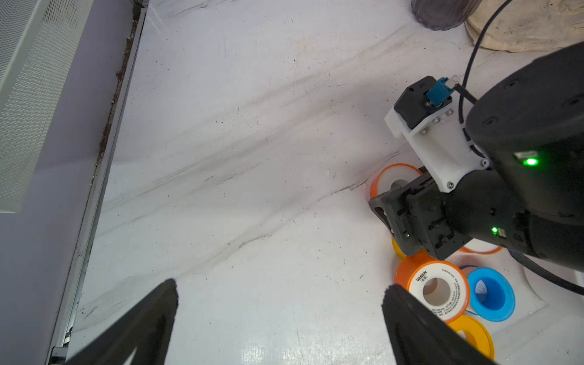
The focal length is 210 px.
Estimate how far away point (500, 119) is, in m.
0.104
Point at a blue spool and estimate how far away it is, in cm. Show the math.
Position in the image: (493, 306)
Endpoints: (469, 296), (513, 292)
Size in the image = sqrt((513 - 469)^2 + (296 - 292)^2) = 44 px
Physical size: about 5.0 cm
Distance from the camera = focal length * physical size / size in the image = 210 * 5.0 / 44 = 23.9 cm
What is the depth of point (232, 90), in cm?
35.5
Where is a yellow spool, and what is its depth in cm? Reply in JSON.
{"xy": [465, 323], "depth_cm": 23.8}
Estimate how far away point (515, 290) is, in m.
0.258
